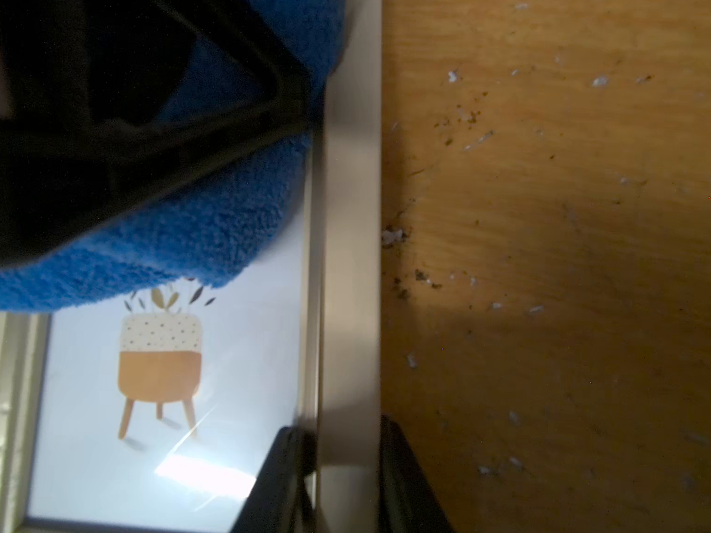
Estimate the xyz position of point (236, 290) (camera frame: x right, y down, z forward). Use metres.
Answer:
(-0.040, 0.008, 0.100)

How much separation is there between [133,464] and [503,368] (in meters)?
0.121

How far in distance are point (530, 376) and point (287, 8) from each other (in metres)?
0.121

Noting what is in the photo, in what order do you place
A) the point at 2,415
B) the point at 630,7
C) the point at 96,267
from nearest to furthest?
the point at 96,267, the point at 2,415, the point at 630,7

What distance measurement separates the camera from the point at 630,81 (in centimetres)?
11.5

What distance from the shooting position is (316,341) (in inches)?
3.68

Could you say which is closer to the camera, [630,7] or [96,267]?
[96,267]

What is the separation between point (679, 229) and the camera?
0.356ft

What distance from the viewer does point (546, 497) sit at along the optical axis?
98 millimetres

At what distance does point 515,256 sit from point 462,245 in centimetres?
1.7

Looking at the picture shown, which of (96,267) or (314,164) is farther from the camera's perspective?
(314,164)

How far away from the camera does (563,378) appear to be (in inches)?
4.05

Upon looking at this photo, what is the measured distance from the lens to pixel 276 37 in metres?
0.075

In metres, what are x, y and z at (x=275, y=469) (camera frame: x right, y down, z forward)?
(-0.020, 0.047, 0.076)

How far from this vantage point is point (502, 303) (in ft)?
0.348

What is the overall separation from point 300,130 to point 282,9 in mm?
28

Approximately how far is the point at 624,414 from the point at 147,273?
0.140 m

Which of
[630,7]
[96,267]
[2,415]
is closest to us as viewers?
[96,267]

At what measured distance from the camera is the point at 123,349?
3.86 inches

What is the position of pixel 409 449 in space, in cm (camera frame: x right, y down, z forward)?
(1.3, 4.4, 8.2)

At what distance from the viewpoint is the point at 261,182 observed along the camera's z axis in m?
0.085

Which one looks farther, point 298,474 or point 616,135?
point 616,135
